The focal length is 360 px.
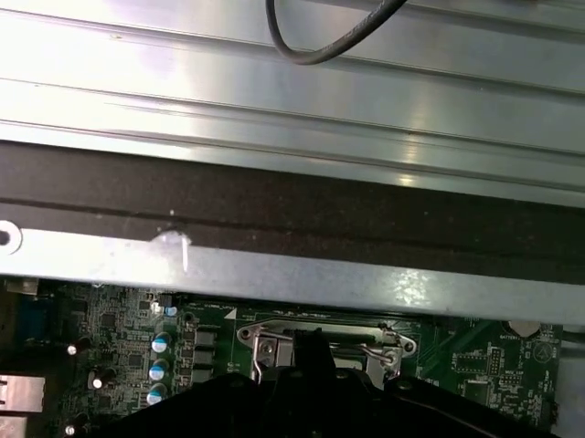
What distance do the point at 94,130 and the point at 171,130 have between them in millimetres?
48

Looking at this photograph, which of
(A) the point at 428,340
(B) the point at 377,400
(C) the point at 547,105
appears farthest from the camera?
(C) the point at 547,105

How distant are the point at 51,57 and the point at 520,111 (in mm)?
303

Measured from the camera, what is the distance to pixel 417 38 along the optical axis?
0.227 m

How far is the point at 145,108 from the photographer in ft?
0.753

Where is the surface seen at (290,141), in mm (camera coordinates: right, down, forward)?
(0, -56, 242)

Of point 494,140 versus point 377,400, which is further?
point 494,140

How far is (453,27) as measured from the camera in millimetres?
227

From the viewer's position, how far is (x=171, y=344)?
202 mm

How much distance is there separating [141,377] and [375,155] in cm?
20.0

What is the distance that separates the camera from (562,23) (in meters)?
0.230

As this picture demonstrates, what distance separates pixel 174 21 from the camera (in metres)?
0.217

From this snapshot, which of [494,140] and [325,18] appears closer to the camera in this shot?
[325,18]

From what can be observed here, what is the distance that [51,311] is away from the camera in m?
0.194

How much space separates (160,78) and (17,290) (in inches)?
5.64

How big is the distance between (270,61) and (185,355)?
7.25 inches

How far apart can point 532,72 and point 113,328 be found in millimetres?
304

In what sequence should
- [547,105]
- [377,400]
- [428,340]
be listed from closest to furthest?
[377,400]
[428,340]
[547,105]

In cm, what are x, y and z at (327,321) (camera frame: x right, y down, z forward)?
(2.1, 5.5, 20.7)

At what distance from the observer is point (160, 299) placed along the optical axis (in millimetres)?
184

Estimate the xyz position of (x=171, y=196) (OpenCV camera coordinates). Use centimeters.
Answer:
(-1.7, -0.4, 5.0)

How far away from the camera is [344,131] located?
0.242 metres
